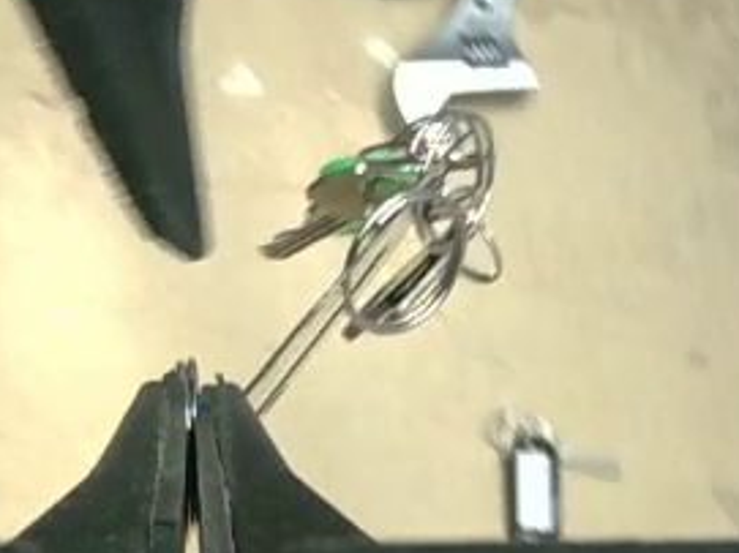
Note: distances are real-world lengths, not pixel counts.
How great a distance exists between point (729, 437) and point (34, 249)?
307mm

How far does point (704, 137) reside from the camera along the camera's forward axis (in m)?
0.585

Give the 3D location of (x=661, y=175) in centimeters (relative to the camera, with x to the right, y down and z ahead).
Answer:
(13.3, -4.8, 57.2)

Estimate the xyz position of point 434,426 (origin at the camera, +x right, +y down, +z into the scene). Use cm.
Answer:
(2.4, 6.0, 50.3)

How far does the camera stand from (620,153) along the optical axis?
0.568 m

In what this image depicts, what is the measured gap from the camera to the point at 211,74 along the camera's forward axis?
519 mm

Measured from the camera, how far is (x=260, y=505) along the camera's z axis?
0.320 ft

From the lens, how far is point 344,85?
1.758 ft

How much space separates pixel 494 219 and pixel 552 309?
46 millimetres

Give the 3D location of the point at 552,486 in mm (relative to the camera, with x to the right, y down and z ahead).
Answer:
(71, 84, 507)

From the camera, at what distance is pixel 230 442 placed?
0.113 meters

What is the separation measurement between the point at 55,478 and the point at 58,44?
1.170 ft

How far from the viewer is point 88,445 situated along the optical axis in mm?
459

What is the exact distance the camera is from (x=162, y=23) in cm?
14.0

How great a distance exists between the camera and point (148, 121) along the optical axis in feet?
0.420
